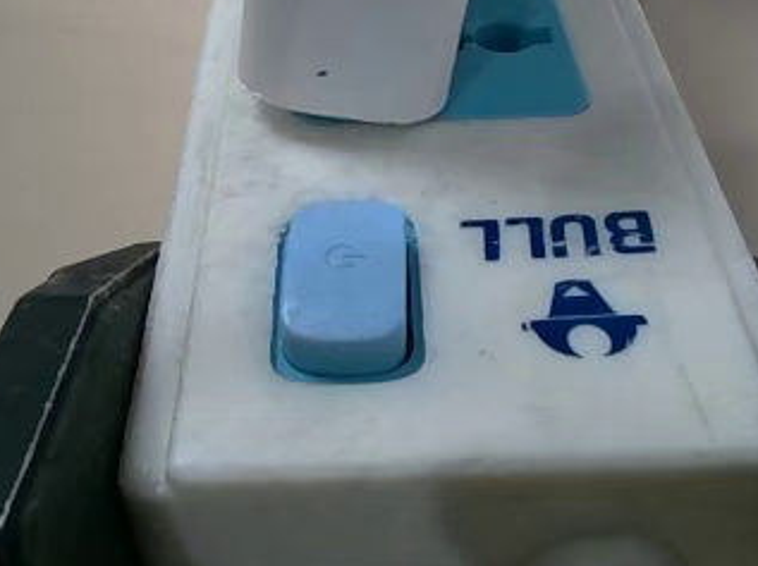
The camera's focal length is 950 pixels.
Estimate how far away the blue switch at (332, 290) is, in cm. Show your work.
Actual size ≈ 1.0 cm
Opposite edges: (278, 290), (407, 290)
Size in the image = 407 − 278 = 129 px
Distance = focal length × actual size ÷ size in the image = 950 × 1.0 ÷ 129 = 7.4 cm
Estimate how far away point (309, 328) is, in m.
0.073
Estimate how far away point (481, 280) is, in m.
0.081
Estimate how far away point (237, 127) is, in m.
0.097
